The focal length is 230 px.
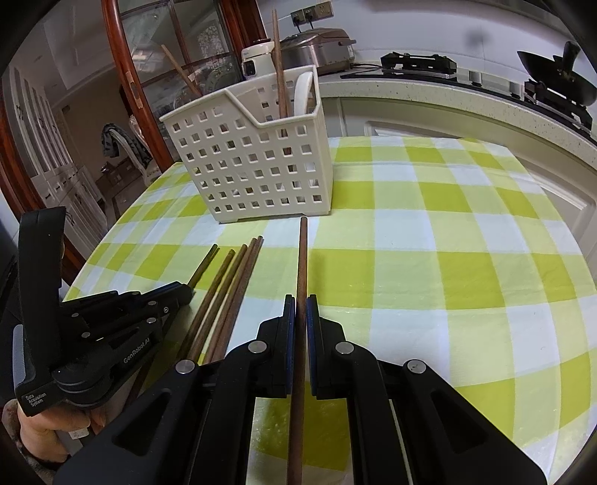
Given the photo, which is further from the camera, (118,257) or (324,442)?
(118,257)

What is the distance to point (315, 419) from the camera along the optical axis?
0.110 meters

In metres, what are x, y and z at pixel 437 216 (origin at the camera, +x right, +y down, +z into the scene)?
(0.139, -0.030, 0.202)

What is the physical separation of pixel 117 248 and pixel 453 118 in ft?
2.194

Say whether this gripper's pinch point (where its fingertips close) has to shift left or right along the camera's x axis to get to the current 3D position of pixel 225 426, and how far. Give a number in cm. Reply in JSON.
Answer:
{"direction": "left", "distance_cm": 2.0}

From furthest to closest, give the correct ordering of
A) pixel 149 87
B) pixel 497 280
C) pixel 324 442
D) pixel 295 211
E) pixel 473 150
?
pixel 149 87 > pixel 473 150 > pixel 295 211 > pixel 497 280 > pixel 324 442

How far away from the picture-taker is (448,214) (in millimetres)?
201

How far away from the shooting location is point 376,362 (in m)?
0.070

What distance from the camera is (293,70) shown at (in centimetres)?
18.9

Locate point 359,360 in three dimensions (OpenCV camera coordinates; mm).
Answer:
(21, 40, 72)

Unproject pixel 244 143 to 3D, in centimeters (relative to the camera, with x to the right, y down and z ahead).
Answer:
(-4.9, -9.2, 18.8)

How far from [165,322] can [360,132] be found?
0.566 meters

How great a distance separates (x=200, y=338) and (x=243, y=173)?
0.157m

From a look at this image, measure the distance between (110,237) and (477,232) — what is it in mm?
593

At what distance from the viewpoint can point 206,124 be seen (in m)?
0.173

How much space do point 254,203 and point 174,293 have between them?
124mm

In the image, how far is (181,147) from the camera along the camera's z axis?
0.636 feet

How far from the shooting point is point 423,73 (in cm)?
42.9

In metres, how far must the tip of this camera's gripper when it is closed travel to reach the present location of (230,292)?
0.085

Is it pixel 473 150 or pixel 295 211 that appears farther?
pixel 473 150

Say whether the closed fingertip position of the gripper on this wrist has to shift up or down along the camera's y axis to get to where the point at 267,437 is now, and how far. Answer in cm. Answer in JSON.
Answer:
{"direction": "down", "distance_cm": 8.1}

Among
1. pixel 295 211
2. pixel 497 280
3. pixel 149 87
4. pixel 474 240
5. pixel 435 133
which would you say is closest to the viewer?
pixel 497 280

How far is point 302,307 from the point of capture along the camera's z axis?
121 millimetres

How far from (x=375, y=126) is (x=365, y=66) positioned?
21.72 inches

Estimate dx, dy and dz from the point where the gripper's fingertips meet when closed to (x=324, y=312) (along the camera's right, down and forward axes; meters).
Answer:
(0.016, 0.011, 0.033)

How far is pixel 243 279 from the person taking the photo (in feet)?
0.643
